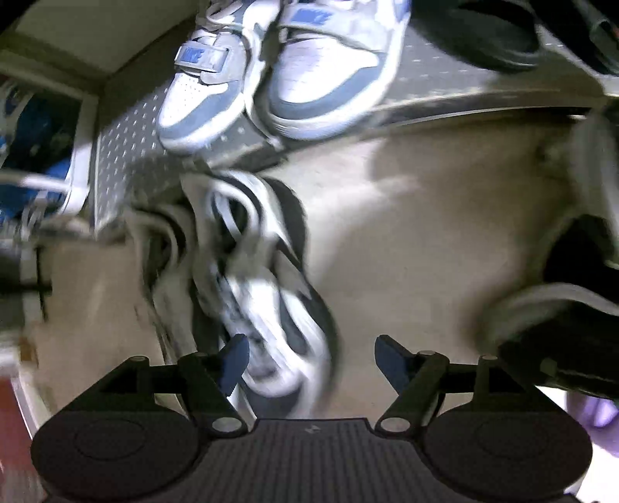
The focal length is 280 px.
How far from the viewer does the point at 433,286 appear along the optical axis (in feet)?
0.822

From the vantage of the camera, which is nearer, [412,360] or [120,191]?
[412,360]

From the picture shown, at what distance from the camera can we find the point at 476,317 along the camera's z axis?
0.236 meters

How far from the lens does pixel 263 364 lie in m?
0.228

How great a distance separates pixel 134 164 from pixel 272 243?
0.222 metres

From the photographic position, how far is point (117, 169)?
295mm

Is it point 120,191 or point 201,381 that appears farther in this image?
point 120,191

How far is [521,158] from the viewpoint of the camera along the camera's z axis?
0.710 feet

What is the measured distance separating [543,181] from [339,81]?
0.224 m

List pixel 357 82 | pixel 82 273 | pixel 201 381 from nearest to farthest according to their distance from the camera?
1. pixel 201 381
2. pixel 357 82
3. pixel 82 273

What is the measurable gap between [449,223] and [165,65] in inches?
16.03

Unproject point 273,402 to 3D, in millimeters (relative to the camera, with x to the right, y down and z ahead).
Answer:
(-36, 119, 232)

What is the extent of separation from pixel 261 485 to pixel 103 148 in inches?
18.00

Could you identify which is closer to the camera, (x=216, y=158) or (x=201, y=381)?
(x=201, y=381)

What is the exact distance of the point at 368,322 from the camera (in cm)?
26.8

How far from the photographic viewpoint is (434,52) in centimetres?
19.0

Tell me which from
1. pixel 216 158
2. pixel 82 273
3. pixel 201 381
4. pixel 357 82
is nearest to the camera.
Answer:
pixel 201 381

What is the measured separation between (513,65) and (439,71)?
0.083m

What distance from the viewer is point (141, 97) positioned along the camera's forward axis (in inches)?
11.29

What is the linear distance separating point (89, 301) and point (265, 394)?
0.395 metres

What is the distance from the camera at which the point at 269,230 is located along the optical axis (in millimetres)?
231

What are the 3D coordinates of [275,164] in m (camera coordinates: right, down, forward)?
(-0.039, -0.108, 0.281)

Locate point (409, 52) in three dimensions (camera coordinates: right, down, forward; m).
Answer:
(0.089, -0.199, 0.196)
